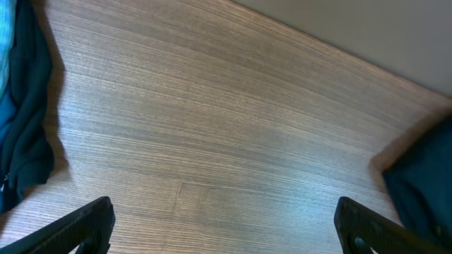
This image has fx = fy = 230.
Prompt: Gripper needs to go left or right to reach the black cloth at (27,154)?
Response: left

Prompt: How far forward must the end effector still travel before its fingertips draw level with the black cloth at (27,154)?
Response: 0.126 meters

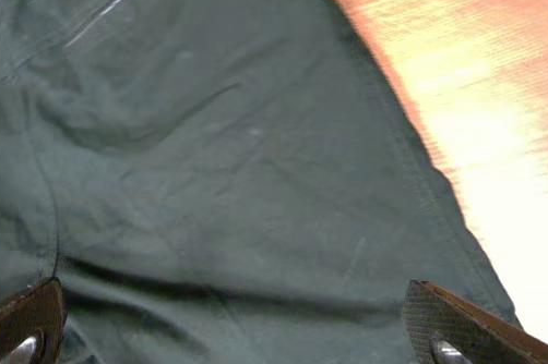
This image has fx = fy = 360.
Prompt: Gripper needs to go left or right to reach the black cloth at (162,152)?
Response: left

Prompt: How far forward must the end effector still travel before its fingertips draw level with the black cloth at (162,152)?
Response: 0.202 meters

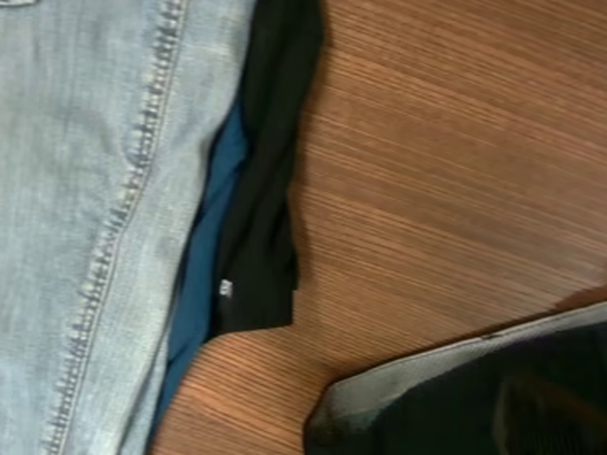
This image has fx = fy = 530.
Prompt: How far forward must the end effector still travel before its fingertips draw level with the black cloth at (257,270)?
Response: 0.130 meters

